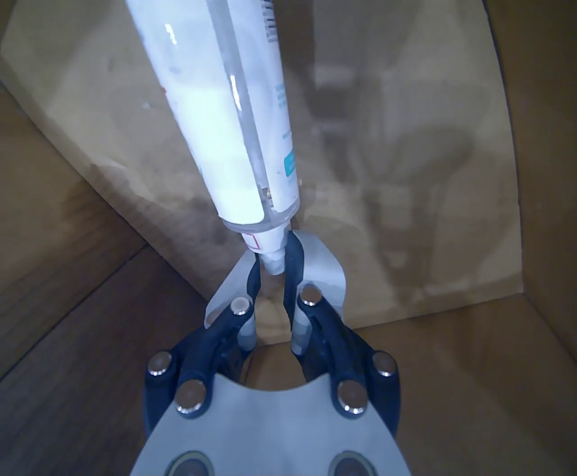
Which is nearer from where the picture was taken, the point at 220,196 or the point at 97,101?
the point at 220,196

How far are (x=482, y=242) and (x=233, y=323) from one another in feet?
0.443

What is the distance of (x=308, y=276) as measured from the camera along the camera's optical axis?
9.5 centimetres

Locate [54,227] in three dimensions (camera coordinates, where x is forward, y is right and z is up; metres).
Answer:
(0.114, -0.126, 0.006)

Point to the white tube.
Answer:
(234, 112)

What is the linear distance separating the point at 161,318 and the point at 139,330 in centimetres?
1.6

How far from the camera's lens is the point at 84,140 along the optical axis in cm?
12.5

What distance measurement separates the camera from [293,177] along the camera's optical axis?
3.19 inches

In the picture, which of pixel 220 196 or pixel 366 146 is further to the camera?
pixel 366 146

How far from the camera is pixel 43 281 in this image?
0.103 metres

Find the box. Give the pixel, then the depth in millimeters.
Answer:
(428, 157), 97 millimeters

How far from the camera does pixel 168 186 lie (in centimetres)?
13.3

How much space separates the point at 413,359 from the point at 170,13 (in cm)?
19.0

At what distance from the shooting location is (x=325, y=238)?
13.3cm

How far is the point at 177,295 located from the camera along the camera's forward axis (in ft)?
0.533

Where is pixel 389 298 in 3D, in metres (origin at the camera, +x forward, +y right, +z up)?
(0.151, 0.075, -0.042)

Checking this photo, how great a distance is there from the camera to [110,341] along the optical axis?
11.8 centimetres

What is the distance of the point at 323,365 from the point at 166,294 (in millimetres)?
128
